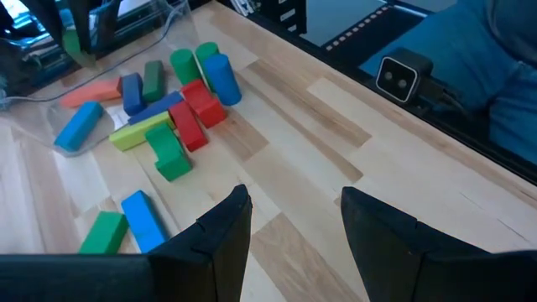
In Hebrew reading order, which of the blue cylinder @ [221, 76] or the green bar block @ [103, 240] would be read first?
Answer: the blue cylinder
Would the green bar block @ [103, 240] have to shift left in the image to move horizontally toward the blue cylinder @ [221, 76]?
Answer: no
